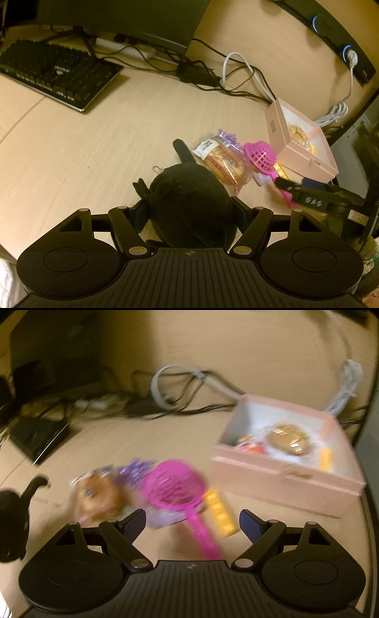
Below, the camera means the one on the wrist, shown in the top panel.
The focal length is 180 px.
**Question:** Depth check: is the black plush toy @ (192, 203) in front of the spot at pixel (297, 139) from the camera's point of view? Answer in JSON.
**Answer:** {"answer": true}

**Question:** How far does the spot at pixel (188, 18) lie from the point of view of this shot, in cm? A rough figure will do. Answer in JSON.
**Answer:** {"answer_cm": 27}

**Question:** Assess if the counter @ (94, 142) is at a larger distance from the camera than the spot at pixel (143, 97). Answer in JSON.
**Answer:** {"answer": false}

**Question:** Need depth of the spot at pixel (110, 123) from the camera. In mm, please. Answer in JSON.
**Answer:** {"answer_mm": 262}

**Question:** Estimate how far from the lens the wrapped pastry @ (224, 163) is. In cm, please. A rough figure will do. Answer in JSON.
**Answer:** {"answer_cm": 25}

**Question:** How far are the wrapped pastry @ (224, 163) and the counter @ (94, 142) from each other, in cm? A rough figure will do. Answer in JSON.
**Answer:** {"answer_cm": 19}

